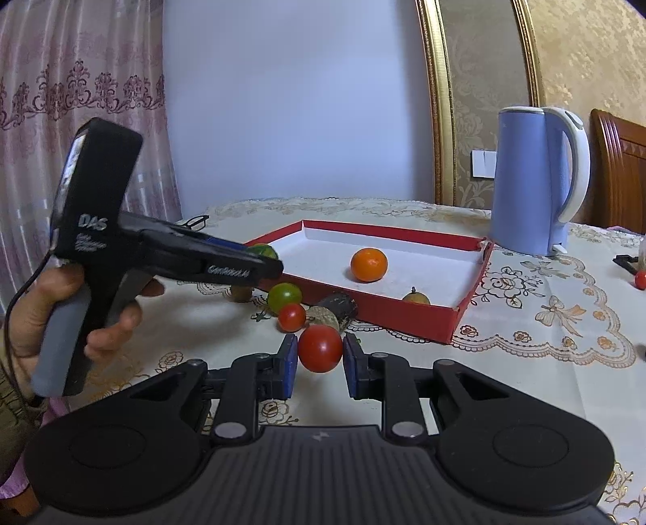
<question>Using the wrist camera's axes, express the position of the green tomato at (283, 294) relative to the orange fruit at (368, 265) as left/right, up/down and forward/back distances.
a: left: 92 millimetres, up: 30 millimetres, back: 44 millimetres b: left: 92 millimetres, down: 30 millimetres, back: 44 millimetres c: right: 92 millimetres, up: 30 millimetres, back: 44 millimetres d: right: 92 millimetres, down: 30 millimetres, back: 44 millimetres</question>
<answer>b</answer>
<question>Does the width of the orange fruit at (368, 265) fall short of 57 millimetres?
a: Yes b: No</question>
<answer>a</answer>
